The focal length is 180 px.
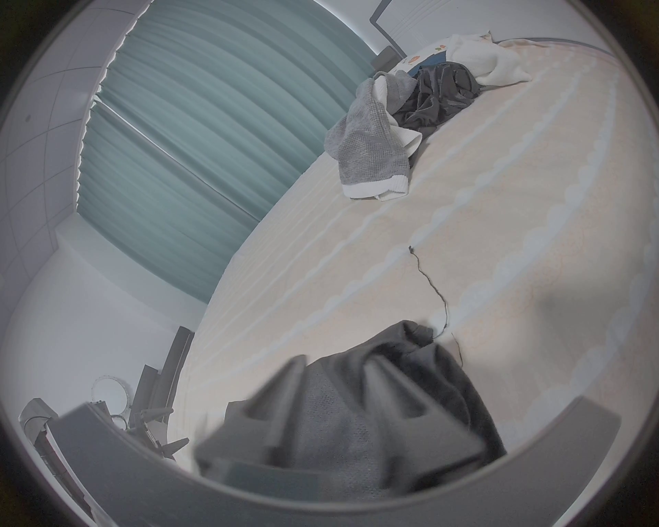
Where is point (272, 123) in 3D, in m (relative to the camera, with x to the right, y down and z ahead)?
(-0.431, -1.061, 1.098)

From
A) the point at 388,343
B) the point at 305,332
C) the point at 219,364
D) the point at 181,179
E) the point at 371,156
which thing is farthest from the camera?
the point at 181,179

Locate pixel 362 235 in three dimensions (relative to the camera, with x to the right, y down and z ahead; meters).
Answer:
(0.041, -0.035, 0.217)

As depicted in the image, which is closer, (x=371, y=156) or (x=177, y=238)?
(x=371, y=156)

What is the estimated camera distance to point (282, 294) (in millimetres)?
290

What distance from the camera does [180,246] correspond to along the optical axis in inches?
64.46

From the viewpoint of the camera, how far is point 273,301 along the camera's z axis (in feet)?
1.003

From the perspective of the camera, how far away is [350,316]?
16.2 centimetres

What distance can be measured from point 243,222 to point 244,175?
458 millimetres

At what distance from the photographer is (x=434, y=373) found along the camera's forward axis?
7.1 cm

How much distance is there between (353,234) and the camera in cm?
23.2

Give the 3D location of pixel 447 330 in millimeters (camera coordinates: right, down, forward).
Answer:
(74, 42, 95)

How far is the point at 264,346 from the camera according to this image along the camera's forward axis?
0.798 ft

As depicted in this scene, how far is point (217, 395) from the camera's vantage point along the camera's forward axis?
0.278 meters

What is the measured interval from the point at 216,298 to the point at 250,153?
113.0 cm

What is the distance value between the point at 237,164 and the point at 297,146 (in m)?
0.514

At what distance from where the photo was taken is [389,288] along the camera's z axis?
14.7 cm

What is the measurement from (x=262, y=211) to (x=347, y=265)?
1.567m

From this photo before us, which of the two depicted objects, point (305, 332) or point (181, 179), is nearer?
point (305, 332)

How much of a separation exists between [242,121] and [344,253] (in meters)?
1.514

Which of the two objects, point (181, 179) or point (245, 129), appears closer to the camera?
point (245, 129)

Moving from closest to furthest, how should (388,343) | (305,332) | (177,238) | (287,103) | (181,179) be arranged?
(388,343)
(305,332)
(287,103)
(181,179)
(177,238)

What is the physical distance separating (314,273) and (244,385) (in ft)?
0.675
